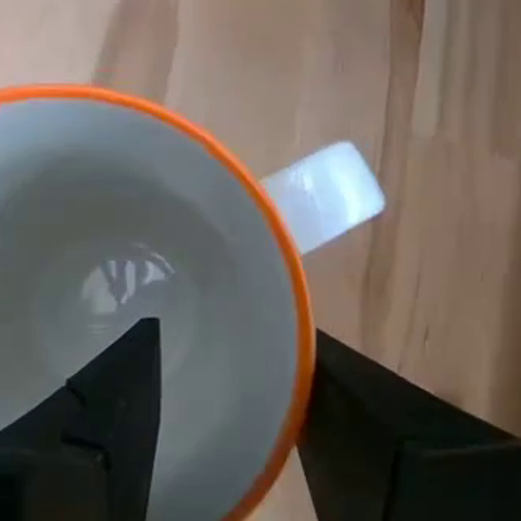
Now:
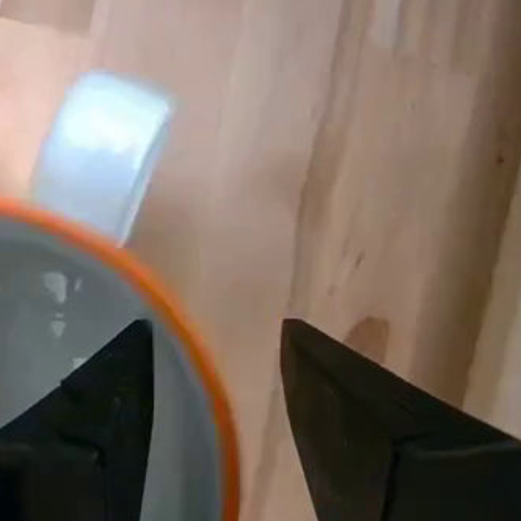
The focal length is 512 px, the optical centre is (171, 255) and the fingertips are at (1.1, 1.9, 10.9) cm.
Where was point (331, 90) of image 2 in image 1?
[383, 170]
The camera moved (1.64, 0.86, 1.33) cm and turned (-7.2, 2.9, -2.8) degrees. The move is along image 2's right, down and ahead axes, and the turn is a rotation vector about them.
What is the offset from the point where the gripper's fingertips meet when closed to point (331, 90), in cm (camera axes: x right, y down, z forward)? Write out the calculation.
Match in image 1: (383, 170)
Lens distortion: small
Corrected for the turn = (383, 170) rotated by (7.2, -2.9, 2.8) degrees = (364, 115)
Shift in x = 364 - 331 = 33 px
Pixels from centre = 364 - 171 = 193 px
Depth = (focal length × move right - pixels from centre × move ahead) / shift = (512 × 1.64 - 193 × 1.33) / 33 = (839.68 - 256.69) / 33 = 582.99 / 33 = 17.7 cm
Right of the camera = (x - centre x) × depth / focal length = (331 - 171) × 17.7 / 512 = 5.5 cm
Down from the camera = (y - centre y) × depth / focal length = (90 - 255) × 17.7 / 512 = -5.7 cm
From the fingertips = (right, down, depth) - fingertips = (5.5, -5.7, 17.7) - (1.1, 1.9, 10.9) = (4.4, -7.6, 6.8) cm
Between the fingers? no
